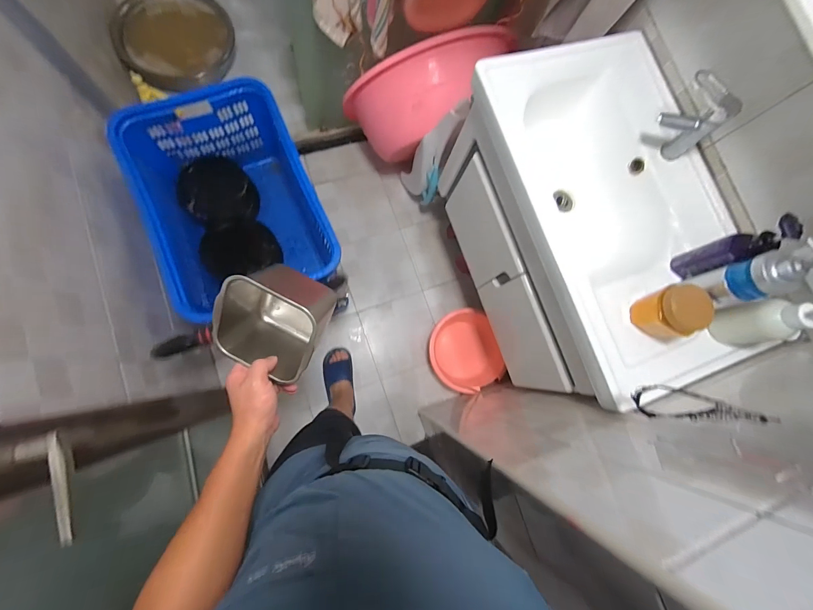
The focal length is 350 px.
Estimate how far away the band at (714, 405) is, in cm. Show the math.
Opposite edges: (635, 409), (774, 418)
Actual span: about 20.4 cm
Span in the image = sqrt((774 - 635)^2 + (418 - 409)^2) = 139 px
Depth = focal length * actual span / span in the image = 350 * 20.4 / 139 = 51.4 cm
